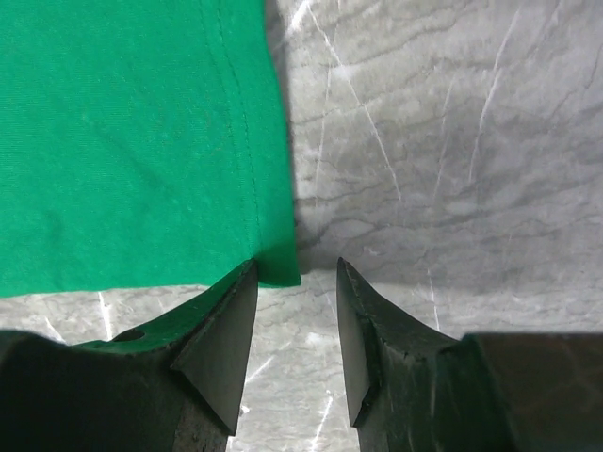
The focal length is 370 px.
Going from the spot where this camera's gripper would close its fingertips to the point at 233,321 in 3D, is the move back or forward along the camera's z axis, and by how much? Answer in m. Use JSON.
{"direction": "back", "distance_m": 0.045}

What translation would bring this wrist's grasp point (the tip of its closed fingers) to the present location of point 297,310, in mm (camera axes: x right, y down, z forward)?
(0, 20, 18)

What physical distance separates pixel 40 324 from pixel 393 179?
21.3 centimetres

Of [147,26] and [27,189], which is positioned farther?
[27,189]

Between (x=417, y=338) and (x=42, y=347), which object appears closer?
(x=42, y=347)

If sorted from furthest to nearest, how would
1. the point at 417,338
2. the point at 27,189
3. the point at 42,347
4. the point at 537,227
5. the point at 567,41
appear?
the point at 27,189
the point at 537,227
the point at 567,41
the point at 417,338
the point at 42,347

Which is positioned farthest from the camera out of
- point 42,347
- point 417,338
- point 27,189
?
point 27,189

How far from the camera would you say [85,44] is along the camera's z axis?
0.396 feet

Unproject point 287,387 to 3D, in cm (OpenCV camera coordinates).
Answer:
(-1.1, 8.8, 19.7)

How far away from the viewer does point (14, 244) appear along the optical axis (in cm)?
17.3

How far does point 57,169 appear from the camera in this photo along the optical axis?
14.9cm

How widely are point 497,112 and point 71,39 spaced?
13.8 cm

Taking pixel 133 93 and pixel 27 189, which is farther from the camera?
pixel 27 189

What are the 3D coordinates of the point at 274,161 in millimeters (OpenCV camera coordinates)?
(-12, -22, 131)

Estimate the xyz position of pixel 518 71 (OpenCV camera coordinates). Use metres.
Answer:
(0.059, -0.043, 0.104)

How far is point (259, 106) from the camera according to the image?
121 mm

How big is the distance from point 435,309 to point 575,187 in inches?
2.64

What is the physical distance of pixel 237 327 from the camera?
0.367ft

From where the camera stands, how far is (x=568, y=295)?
138 millimetres

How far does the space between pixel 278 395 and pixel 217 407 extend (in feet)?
0.409

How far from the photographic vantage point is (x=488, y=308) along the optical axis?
148 mm

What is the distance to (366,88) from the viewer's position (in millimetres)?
114

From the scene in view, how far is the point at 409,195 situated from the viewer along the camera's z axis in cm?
12.9

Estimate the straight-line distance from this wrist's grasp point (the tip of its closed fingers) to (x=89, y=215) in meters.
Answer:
0.092

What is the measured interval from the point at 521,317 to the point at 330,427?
0.409 feet

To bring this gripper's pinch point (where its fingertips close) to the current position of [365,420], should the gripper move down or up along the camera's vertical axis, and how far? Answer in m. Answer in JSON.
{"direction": "down", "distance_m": 0.024}

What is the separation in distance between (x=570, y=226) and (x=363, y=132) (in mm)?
77
